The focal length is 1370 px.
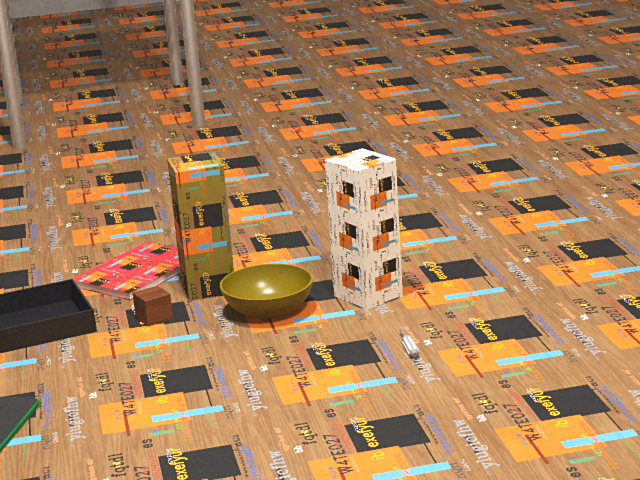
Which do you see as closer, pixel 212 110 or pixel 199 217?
pixel 199 217

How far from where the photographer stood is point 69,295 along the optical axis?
206.8 cm

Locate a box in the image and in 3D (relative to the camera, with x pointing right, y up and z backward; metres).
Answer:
[364,228], at (0.063, 0.016, -1.924)

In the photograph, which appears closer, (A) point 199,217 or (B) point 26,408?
(B) point 26,408

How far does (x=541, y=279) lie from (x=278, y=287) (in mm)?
390

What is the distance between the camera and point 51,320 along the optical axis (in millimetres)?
1928

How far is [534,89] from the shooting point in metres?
3.019

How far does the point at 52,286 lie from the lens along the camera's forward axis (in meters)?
2.053

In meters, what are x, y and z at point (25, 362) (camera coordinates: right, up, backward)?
(-0.405, -0.168, -1.881)

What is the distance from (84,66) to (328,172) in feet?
5.671

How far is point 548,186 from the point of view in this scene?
94.99 inches

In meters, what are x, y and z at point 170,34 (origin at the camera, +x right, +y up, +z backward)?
(-0.353, 0.485, -3.229)

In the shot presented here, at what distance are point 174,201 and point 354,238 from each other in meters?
0.285

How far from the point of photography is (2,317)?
2.025 metres

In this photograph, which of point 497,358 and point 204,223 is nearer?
point 497,358

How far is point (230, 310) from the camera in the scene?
2000 mm

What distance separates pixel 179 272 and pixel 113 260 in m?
0.117

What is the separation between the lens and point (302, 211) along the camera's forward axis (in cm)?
237.8
